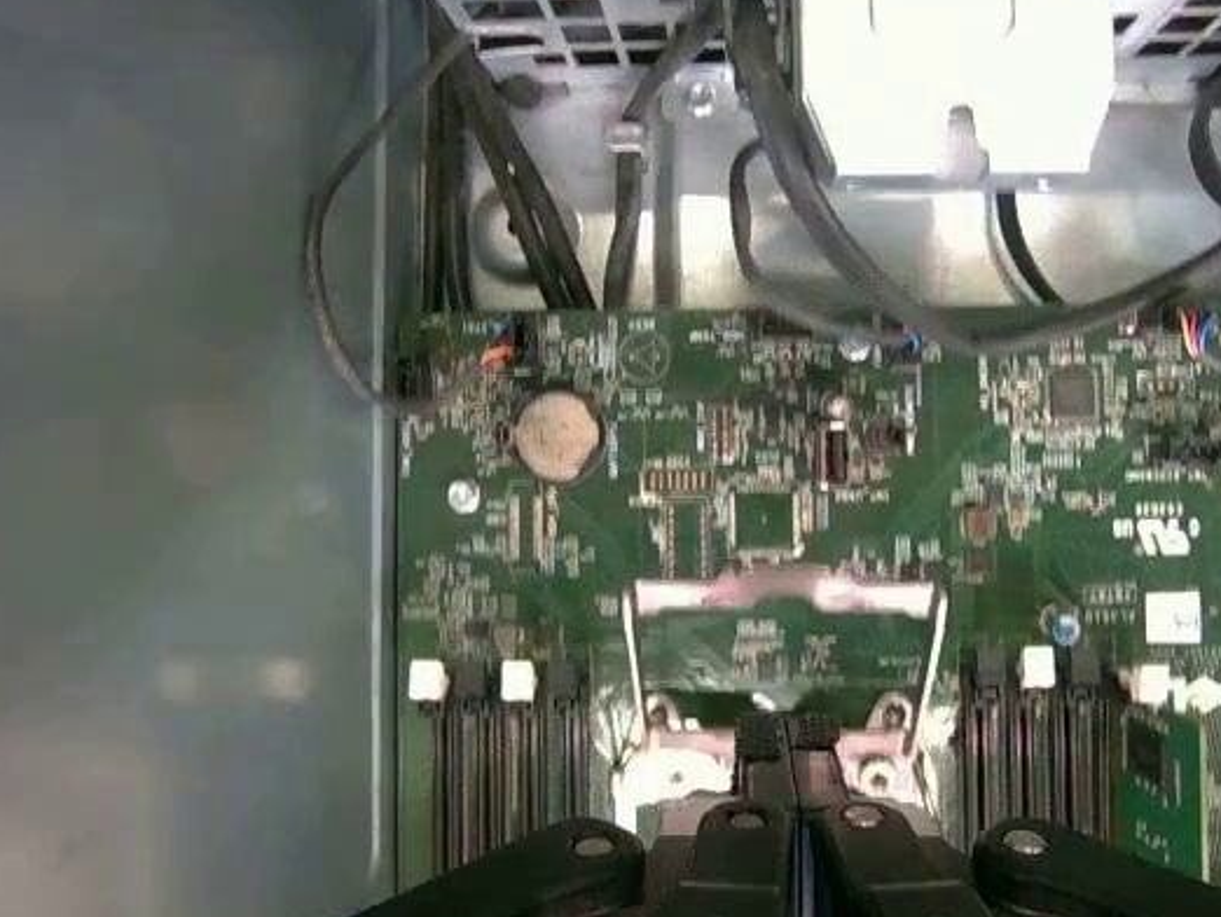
[request] What's the 3D distance the coin battery at [560, 433] to the grey drive cage at [946, 10]? Reply in plain English.
[reply] That's roughly 12.5 centimetres.
[request] the coin battery, width
Reply in plain English.
[reply] 2.1 centimetres
